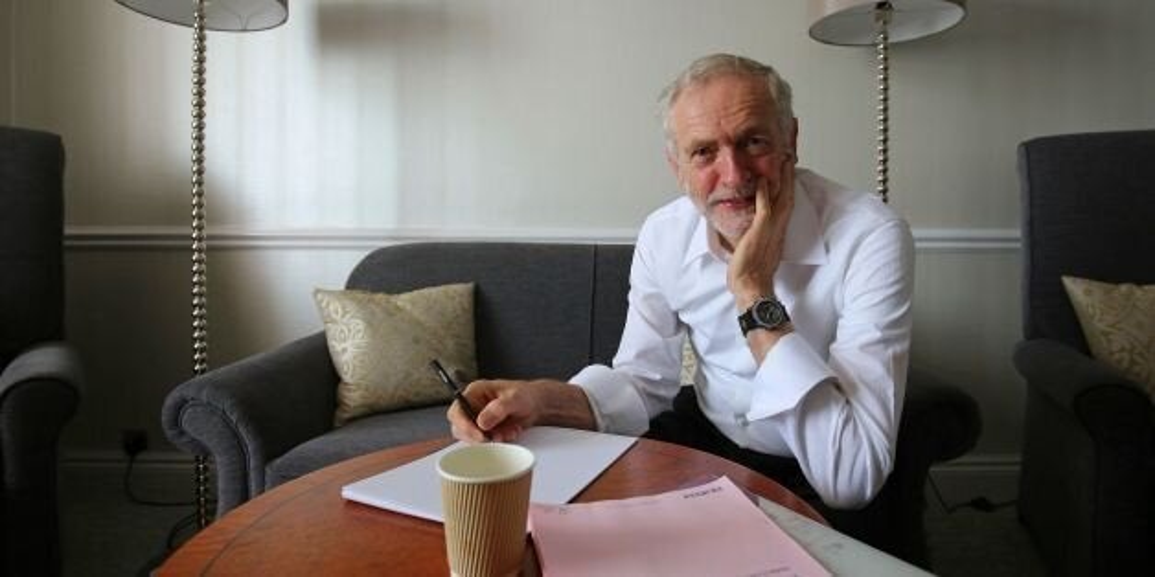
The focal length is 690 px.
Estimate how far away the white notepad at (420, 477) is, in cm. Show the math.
Opposite edges: (341, 488), (634, 443)
Real size ≈ 32.3 cm
Apparent size = √((634 - 341)² + (488 - 443)²) = 296 px
Depth = focal length · real size / apparent size = 690 · 32.3 / 296 = 75.3 cm
